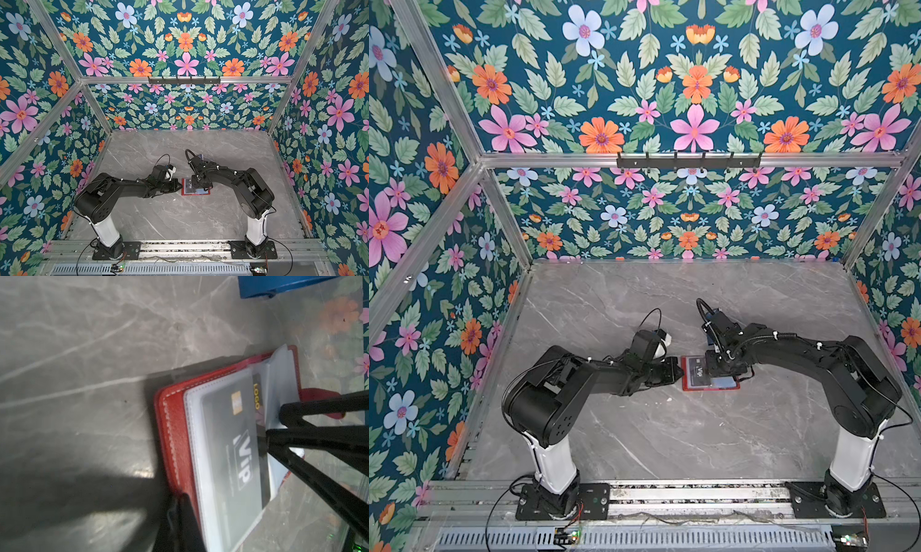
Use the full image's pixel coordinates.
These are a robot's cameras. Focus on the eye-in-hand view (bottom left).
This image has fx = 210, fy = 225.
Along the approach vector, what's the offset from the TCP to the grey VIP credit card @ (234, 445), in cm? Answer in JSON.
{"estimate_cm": 2.7}
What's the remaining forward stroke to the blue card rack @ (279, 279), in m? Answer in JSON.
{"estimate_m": 0.074}
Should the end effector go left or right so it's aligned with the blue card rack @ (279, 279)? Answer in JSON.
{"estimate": "right"}
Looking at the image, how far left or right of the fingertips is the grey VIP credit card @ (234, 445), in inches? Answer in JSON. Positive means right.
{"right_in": 1.1}
